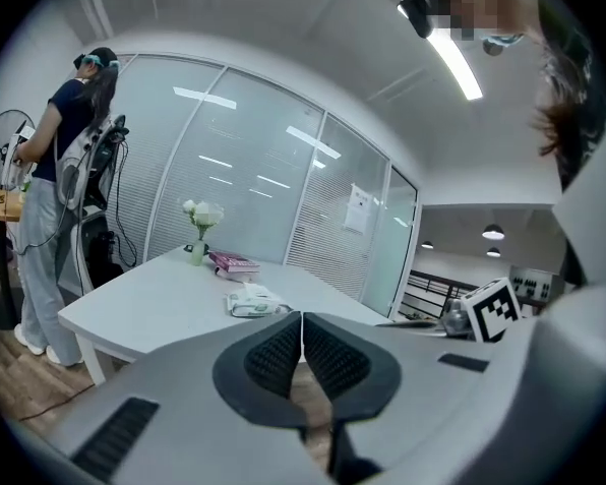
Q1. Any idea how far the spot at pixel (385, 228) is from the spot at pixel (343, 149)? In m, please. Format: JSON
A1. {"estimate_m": 1.2}

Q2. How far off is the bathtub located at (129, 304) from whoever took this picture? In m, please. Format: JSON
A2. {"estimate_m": null}

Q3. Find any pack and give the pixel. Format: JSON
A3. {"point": [256, 303]}

